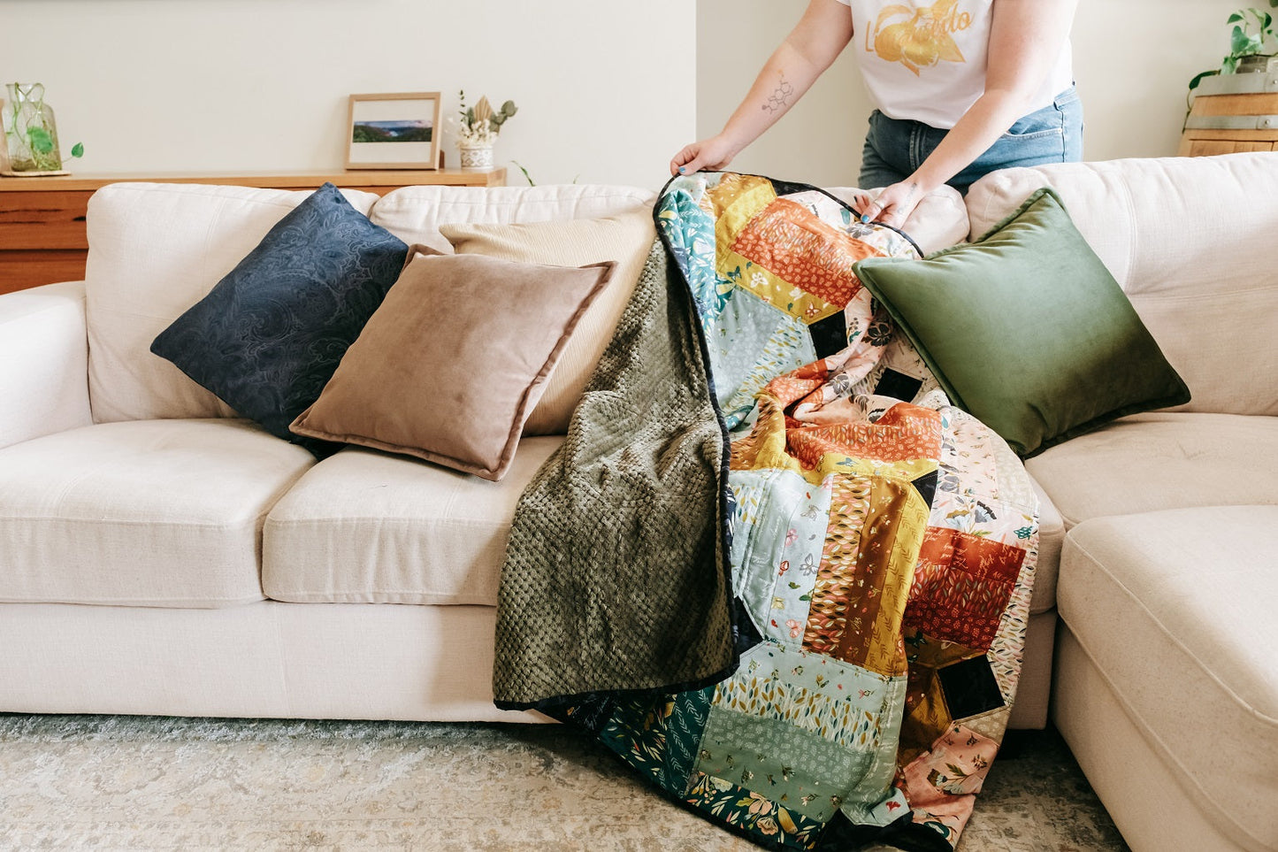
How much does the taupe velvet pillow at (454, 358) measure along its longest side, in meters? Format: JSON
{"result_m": 0.6}
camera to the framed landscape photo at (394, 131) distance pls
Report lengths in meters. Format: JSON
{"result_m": 3.8}
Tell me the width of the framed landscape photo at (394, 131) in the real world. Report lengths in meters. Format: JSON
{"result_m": 0.2}
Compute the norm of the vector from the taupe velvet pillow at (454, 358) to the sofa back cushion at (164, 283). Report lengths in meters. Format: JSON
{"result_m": 0.7}
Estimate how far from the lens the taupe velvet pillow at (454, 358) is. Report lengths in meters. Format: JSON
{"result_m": 2.1}
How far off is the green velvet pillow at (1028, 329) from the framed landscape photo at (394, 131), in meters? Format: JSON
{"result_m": 2.2}
